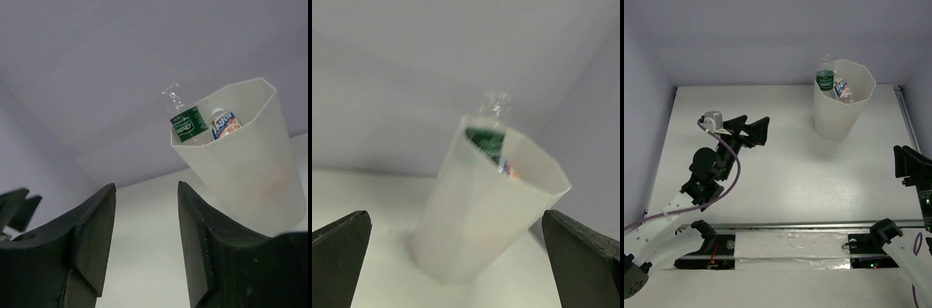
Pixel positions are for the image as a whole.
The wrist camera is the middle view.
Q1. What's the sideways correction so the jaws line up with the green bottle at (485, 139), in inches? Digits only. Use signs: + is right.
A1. +1.4

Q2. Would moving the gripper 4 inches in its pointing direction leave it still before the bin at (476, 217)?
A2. yep

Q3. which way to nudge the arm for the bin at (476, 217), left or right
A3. right

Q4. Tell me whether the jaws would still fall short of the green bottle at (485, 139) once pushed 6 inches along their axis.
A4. yep

